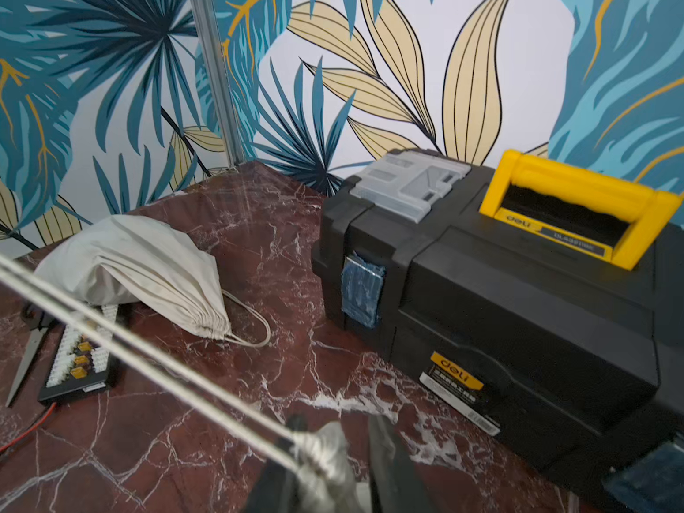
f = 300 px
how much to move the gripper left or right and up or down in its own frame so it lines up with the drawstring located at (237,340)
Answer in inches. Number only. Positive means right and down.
-5.3, 6.9
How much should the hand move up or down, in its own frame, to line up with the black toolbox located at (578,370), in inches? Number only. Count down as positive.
2.7
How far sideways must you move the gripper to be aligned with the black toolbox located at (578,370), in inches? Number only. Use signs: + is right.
6.6
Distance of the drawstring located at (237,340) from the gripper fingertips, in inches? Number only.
13.0
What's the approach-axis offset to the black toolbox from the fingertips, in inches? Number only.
3.6
